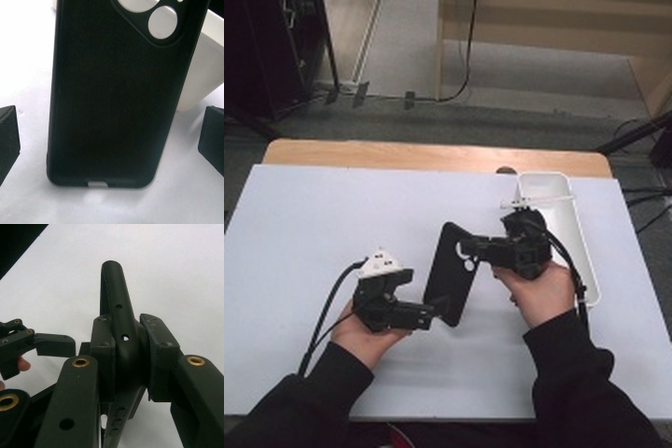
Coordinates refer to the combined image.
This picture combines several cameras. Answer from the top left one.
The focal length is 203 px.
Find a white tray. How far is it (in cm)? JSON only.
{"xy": [216, 65], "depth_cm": 20.3}
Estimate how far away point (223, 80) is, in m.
0.216
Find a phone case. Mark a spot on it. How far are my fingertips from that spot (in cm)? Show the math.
Where the fingertips would meet: at (106, 115), depth ≈ 11.2 cm
Phone case: at (114, 93), depth ≈ 11.7 cm
Forward = object depth − fingertip depth = 11.7 − 11.2 = 0.5 cm
Right of the fingertips ≈ 0.5 cm
Down from the fingertips ≈ -1.3 cm
Total distance = √(forward² + right² + down²) = √(0.5² + 0.5² + (-1.3)²) = 1.5 cm
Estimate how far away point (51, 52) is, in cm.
25.6
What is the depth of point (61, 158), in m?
0.134
